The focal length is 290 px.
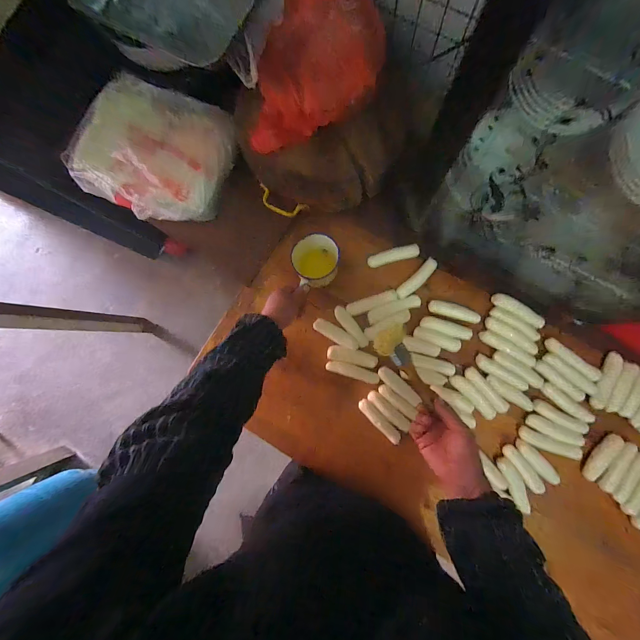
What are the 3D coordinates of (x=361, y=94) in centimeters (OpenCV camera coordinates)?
(7.9, -42.5, 53.9)

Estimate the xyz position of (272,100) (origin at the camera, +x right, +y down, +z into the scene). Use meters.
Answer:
(-0.091, -0.419, 0.545)

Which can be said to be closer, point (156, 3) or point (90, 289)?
point (156, 3)

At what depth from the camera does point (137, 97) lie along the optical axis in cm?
64.7

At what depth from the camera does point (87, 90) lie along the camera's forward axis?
622 mm

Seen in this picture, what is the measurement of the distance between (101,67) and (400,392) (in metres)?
0.938

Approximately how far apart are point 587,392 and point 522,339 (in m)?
0.163

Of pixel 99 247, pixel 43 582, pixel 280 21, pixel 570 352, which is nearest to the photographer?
pixel 43 582

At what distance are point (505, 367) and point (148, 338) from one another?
1.589 meters

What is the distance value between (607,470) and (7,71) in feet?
4.628

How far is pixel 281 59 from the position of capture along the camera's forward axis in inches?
20.50

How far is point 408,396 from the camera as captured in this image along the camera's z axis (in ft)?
1.928

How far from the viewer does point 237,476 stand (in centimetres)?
127.6

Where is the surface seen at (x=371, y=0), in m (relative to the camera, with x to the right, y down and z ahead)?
(0.095, -0.592, 0.529)

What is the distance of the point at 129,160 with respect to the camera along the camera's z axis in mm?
600

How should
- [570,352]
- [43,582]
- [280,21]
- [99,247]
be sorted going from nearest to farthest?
[43,582] < [280,21] < [570,352] < [99,247]

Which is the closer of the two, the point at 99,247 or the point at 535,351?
the point at 535,351

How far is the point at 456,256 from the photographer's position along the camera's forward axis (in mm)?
613

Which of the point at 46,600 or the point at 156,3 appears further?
the point at 156,3

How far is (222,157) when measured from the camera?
61.3cm

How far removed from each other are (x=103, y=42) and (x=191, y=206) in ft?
1.207

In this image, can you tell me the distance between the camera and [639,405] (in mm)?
574

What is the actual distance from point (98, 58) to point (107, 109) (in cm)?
8.9
